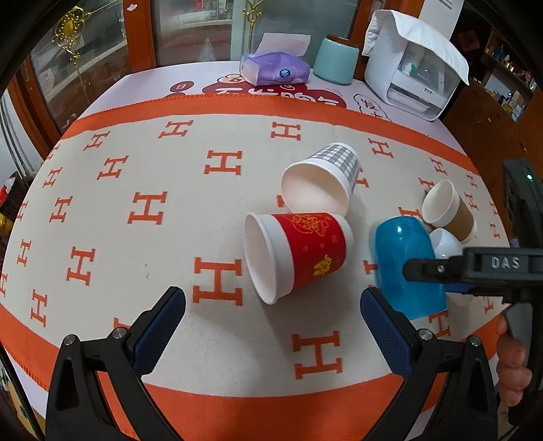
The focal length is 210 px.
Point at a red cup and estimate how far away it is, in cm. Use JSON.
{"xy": [291, 250], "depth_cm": 13.9}
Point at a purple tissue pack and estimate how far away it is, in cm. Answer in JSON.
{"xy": [276, 63], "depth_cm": 34.4}
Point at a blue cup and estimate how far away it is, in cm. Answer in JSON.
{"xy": [402, 239], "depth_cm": 17.6}
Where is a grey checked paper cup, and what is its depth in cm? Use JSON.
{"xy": [317, 184], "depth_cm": 18.6}
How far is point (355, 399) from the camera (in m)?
0.141
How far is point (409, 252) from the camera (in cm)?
17.0
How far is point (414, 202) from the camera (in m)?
0.269
